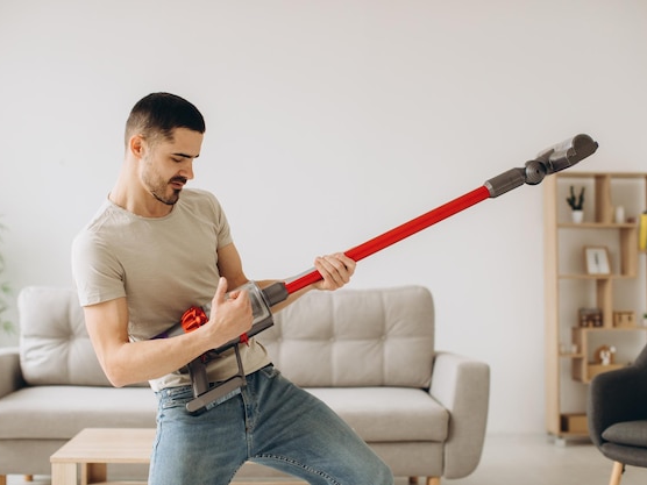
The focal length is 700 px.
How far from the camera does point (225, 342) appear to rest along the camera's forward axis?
1.42 m

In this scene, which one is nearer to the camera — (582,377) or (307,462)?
(307,462)

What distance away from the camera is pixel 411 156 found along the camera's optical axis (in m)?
4.31

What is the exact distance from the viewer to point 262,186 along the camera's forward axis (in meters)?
4.23

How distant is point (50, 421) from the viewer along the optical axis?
2880 mm

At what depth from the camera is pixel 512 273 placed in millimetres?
4337

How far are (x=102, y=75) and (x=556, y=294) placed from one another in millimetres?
2979

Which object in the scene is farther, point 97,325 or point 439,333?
point 439,333

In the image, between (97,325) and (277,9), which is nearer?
(97,325)

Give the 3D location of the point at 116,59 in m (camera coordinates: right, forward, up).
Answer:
(-1.24, 4.18, 1.10)

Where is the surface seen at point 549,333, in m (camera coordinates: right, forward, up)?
(1.34, 4.18, -0.54)

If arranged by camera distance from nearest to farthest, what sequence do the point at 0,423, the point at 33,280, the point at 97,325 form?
1. the point at 97,325
2. the point at 0,423
3. the point at 33,280

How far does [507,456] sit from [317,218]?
5.65 feet

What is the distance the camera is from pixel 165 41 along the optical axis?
13.7 ft

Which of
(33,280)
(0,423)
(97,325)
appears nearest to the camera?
(97,325)

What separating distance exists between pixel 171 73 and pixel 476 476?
9.28ft

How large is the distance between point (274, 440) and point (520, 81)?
340 centimetres

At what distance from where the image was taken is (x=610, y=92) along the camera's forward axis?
4433 mm

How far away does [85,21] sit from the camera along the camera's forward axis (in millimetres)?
4164

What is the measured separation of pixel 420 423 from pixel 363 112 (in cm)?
209

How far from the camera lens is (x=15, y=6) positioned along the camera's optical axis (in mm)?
4150

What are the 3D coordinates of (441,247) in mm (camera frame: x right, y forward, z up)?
(724, 4302, -29)

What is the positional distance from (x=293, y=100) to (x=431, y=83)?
857 mm
